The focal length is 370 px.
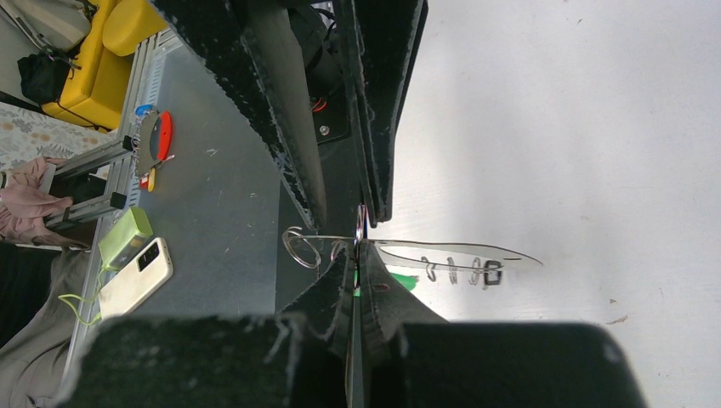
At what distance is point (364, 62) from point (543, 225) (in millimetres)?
332

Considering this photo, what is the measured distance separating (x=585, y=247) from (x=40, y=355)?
990 millimetres

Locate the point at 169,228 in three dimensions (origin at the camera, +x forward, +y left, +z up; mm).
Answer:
(620, 325, -36)

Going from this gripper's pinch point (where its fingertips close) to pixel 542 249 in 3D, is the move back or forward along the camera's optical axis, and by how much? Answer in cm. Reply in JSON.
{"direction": "forward", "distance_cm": 20.6}

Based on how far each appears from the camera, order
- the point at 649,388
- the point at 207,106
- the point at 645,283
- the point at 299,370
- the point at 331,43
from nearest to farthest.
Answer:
the point at 299,370, the point at 649,388, the point at 645,283, the point at 331,43, the point at 207,106

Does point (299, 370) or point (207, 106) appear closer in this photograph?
point (299, 370)

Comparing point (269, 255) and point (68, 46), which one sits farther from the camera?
point (68, 46)

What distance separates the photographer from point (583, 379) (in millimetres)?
30

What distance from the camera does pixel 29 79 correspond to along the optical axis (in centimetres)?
201.4

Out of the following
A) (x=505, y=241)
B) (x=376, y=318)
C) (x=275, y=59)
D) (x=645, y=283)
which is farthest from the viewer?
(x=505, y=241)

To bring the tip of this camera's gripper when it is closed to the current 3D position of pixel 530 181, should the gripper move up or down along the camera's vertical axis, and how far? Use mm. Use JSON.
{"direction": "up", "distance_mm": 45}

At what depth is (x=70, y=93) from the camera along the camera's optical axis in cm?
198.8

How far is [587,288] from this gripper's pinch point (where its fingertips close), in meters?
0.279

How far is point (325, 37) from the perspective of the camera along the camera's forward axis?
0.473 metres

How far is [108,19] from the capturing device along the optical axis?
82.73 inches

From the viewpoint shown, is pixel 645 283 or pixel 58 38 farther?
pixel 58 38

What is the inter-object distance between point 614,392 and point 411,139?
44.3 centimetres

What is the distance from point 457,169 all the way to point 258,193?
11.67 inches

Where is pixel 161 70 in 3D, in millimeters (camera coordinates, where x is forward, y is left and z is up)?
(796, 436, 298)

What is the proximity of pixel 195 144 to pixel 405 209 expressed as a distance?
432 mm

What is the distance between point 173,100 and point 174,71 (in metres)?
0.081

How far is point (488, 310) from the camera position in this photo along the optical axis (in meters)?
0.361

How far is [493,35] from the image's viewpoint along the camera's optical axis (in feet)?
1.480

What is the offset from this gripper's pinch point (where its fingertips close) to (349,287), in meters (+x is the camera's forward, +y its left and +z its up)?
(-0.050, 0.002, -0.004)

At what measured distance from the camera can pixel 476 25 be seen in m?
0.467

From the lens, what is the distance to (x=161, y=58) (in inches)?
31.96

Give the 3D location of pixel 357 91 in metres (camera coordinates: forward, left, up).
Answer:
(0.093, 0.001, 0.029)
